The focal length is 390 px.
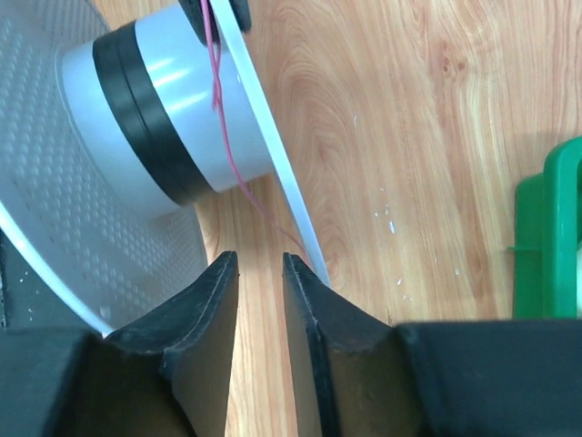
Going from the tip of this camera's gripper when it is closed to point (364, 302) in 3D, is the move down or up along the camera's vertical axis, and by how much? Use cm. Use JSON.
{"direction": "down", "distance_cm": 4.1}

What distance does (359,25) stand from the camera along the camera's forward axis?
284mm

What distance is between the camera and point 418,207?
27.8 centimetres

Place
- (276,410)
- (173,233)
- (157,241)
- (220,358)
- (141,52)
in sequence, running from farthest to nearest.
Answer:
(276,410) → (173,233) → (157,241) → (141,52) → (220,358)

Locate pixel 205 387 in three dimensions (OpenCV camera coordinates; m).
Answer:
(-0.017, 0.034, 0.078)

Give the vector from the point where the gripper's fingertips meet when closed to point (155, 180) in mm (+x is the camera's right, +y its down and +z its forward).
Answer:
(-36, -32, 0)

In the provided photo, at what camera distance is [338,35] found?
0.283 m

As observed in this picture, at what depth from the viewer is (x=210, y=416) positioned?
8.5cm

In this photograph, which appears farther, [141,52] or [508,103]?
[508,103]

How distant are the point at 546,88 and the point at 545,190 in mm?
104

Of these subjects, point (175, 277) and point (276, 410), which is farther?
point (276, 410)

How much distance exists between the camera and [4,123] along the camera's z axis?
0.094 metres

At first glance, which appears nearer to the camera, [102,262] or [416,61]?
[102,262]

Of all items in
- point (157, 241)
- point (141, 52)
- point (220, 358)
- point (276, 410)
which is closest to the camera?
point (220, 358)

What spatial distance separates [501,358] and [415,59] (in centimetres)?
28.9

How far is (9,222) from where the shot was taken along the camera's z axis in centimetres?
8.4

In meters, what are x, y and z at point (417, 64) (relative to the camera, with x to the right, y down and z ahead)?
(0.090, -0.110, 0.284)

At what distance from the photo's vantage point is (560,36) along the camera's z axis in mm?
289

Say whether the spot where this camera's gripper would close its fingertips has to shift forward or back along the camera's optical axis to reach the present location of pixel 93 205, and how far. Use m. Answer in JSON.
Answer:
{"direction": "back", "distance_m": 0.026}

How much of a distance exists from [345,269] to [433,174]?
0.297 ft

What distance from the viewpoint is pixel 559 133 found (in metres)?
0.284

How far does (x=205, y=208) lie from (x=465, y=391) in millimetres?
253

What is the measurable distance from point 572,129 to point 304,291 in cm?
27.7

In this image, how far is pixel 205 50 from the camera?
0.421 feet

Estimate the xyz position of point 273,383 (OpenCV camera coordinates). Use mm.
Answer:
(-12, 113, 267)

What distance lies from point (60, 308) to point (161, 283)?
0.164m

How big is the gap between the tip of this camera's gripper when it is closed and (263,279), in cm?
12.5
